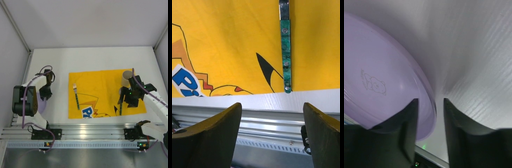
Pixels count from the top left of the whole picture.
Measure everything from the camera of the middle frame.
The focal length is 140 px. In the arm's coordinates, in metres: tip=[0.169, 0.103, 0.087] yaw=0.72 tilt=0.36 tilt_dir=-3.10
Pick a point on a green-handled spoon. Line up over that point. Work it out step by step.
Green-handled spoon: at (285, 52)
Where the gripper would land: (286, 70)
Offset right in the picture ≈ -0.003 m
Offset up in the picture ≈ 0.029 m
Picture right, in the arm's axes = (cos(yaw), sin(yaw)) = (cos(0.72), sin(0.72)) = (0.752, 0.659)
Picture up, in the arm's axes = (-sin(yaw), cos(yaw)) = (-0.659, 0.752)
Move = offset right · picture right + offset up · picture up = -0.003 · (0.752, 0.659) + 0.029 · (-0.659, 0.752) = (-0.021, 0.020) m
New position = tip + move = (0.169, 0.103) + (-0.021, 0.020) = (0.148, 0.123) m
Distance to move = √((-0.021)² + 0.020²) = 0.029 m
Lined up before moving (within 0.02 m)? 0.029 ≥ 0.02, so no
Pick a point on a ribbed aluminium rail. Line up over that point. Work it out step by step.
Ribbed aluminium rail: at (268, 117)
Where the gripper would land: (286, 70)
Offset right in the picture ≈ -0.034 m
Offset up in the picture ≈ -0.134 m
Picture right, in the arm's axes = (cos(yaw), sin(yaw)) = (cos(0.72), sin(0.72)) = (0.752, 0.659)
Picture up, in the arm's axes = (-sin(yaw), cos(yaw)) = (-0.659, 0.752)
Move = offset right · picture right + offset up · picture up = -0.034 · (0.752, 0.659) + (-0.134) · (-0.659, 0.752) = (0.063, -0.123) m
New position = tip + move = (0.169, 0.103) + (0.063, -0.123) = (0.232, -0.020) m
Distance to move = √(0.063² + (-0.123)²) = 0.138 m
Lined up before moving (within 0.02 m)? 0.138 ≥ 0.02, so no
